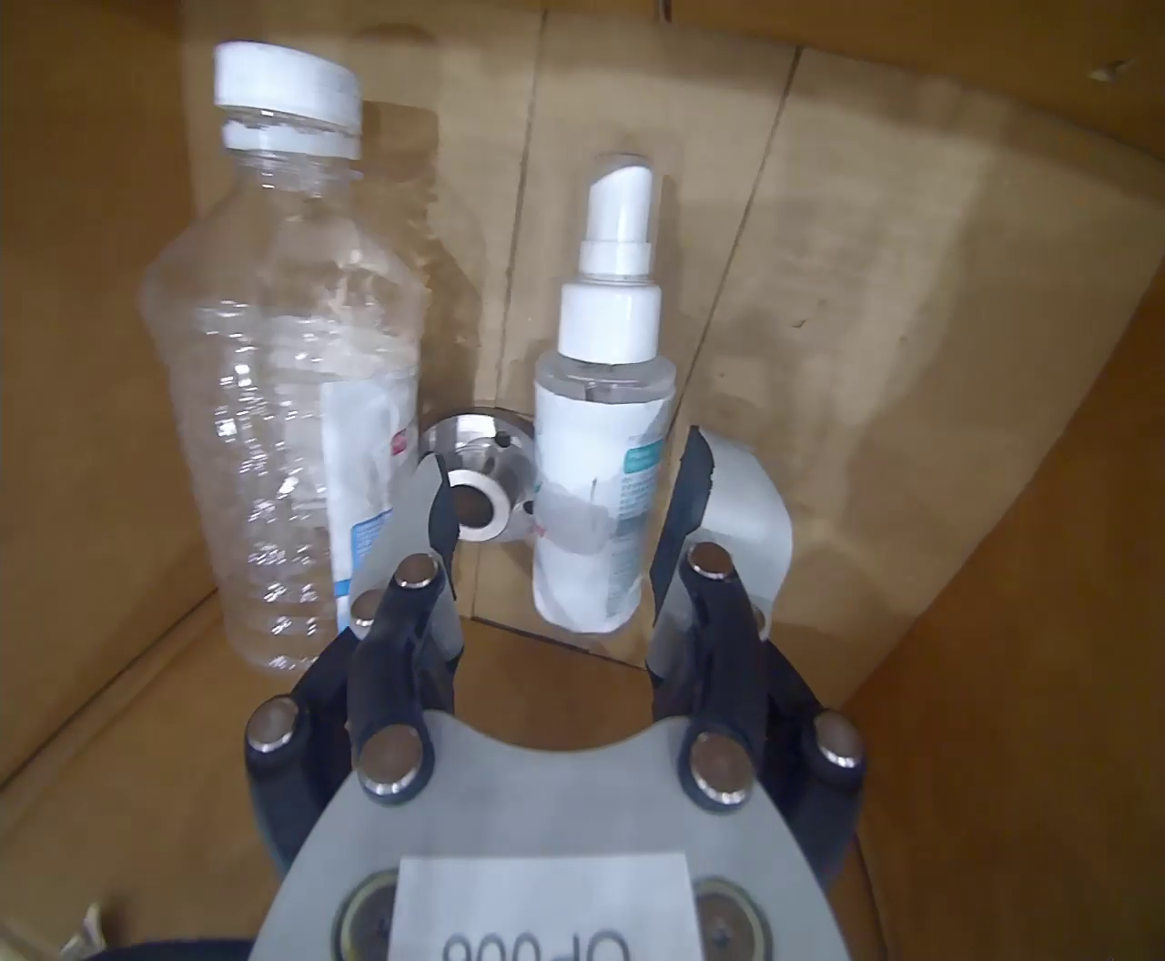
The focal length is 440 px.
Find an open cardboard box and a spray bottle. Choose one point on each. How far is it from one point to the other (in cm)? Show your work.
Open cardboard box: at (912, 271), depth ≈ 10.6 cm
Spray bottle: at (594, 473), depth ≈ 11.7 cm
Difference in the image plane ≈ 9.8 cm
Depth difference = 11.7 - 10.6 = 1.1 cm
Total distance = √(difference in the image plane² + depth difference²) = √(9.8² + 1.1²) = 9.9 cm
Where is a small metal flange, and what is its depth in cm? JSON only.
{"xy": [479, 482], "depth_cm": 14.2}
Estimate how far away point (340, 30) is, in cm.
10.7
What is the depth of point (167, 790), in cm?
12.9
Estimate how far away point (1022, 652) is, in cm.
11.1
